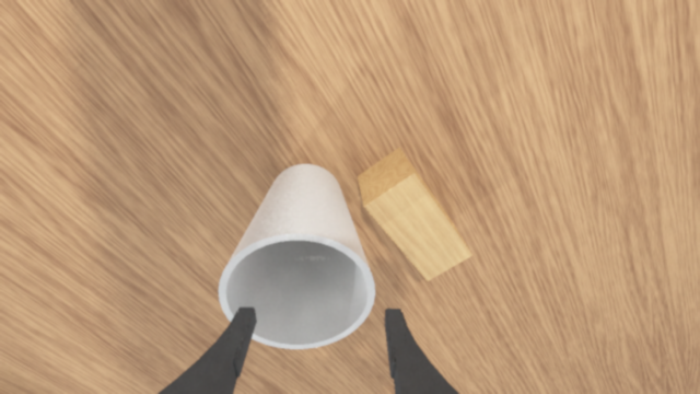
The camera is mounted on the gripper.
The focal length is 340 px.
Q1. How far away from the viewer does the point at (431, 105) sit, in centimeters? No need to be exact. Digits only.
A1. 20

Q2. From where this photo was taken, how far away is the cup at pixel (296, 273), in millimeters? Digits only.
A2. 197

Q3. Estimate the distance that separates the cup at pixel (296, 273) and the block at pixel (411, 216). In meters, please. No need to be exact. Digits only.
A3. 0.07

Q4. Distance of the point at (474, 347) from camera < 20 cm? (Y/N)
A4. N.

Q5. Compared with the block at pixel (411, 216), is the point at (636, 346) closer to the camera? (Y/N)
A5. N.

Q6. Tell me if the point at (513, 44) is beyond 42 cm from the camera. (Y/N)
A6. N.

